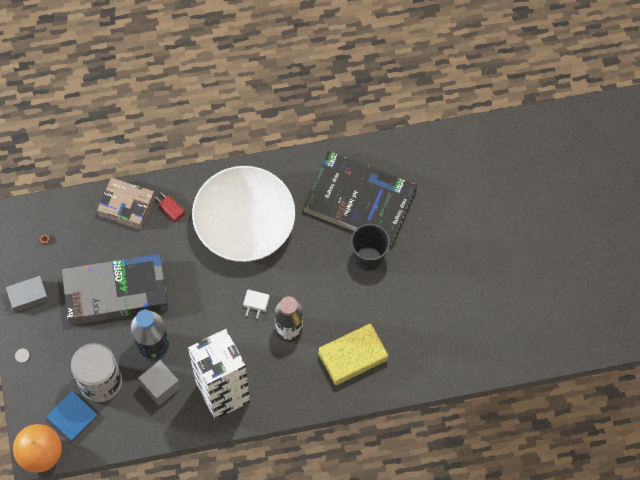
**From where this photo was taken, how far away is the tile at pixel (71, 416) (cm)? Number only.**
259

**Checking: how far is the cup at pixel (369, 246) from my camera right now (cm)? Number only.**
271

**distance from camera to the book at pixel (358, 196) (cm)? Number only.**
272

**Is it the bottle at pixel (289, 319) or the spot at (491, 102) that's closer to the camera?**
bottle at pixel (289, 319)

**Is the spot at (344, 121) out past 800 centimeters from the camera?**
nope

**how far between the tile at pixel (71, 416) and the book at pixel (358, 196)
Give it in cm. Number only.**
64

